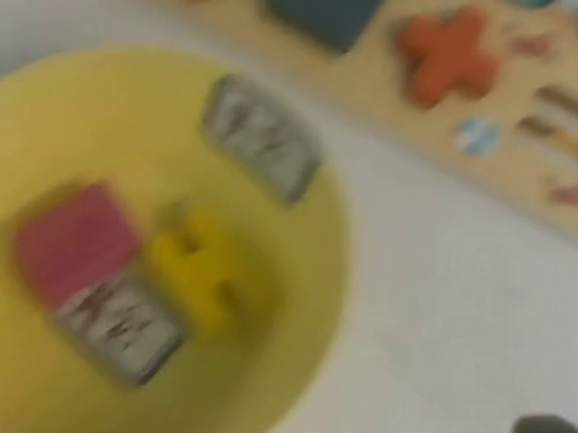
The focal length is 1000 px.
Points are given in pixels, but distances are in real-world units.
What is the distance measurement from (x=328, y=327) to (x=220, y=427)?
0.04 metres

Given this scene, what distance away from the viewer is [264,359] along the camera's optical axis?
284 mm

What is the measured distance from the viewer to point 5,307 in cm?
29.0

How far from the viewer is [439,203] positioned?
0.33 m

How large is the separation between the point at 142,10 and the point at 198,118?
0.230ft

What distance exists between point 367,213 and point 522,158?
0.179ft

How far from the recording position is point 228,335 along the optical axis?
0.955ft

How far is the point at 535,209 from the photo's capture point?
12.98 inches

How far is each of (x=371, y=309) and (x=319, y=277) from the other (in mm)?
38

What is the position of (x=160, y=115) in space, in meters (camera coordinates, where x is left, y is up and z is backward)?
(0.038, 0.030, -0.297)

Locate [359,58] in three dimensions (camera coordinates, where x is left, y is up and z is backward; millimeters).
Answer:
(-23, 52, -344)

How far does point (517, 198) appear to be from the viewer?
33.1 cm

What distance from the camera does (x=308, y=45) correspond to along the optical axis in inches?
13.53

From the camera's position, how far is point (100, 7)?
1.136 feet

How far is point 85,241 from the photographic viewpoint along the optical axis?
29.3cm

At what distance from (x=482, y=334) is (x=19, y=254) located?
0.14m

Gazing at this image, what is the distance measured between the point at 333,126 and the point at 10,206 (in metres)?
0.11

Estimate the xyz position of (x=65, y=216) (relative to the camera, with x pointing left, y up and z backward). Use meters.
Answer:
(0.066, 0.000, -0.296)
